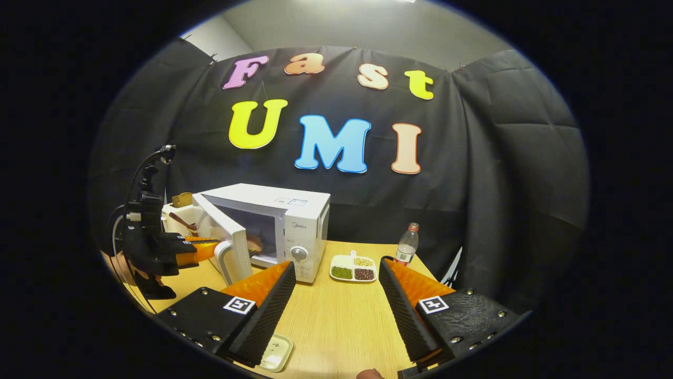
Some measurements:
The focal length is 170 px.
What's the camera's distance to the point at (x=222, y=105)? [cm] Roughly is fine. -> 72
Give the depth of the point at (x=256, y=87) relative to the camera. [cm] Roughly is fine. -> 74
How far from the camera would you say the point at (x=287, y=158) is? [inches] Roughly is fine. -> 31
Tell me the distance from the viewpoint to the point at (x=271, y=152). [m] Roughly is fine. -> 0.79
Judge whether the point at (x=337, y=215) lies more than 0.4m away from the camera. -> yes
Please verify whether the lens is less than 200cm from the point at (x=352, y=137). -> yes
